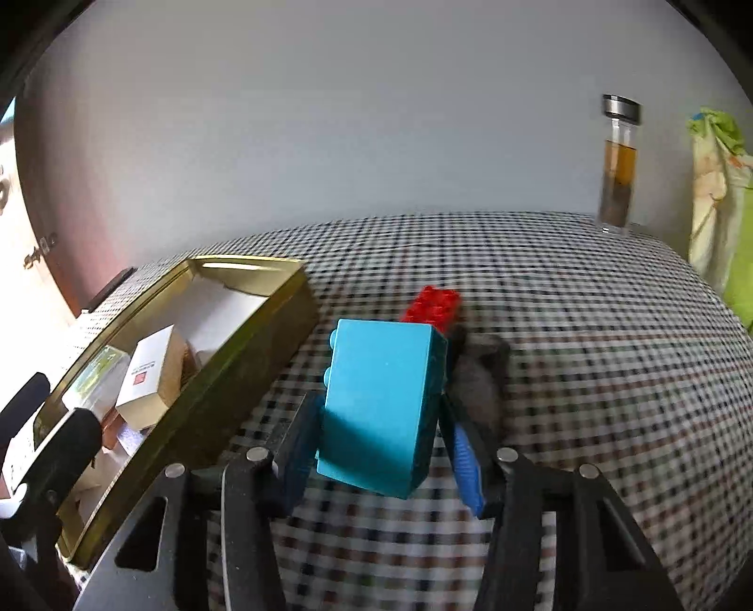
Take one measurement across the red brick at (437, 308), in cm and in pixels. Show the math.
Physical span ≈ 3.4 cm
Edge pixels: (412, 300), (457, 316)
Apparent span = √((457 - 412)² + (316 - 300)²) = 48 px
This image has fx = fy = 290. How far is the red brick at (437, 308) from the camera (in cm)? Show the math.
Distance = focal length · physical span / apparent span = 290 · 3.4 / 48 = 20.5 cm
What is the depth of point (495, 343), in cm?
15.7
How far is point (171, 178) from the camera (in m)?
0.388
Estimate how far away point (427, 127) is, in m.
0.329
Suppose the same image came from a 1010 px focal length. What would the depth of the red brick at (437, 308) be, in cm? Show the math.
Distance = focal length · physical span / apparent span = 1010 · 3.4 / 48 = 71.5 cm
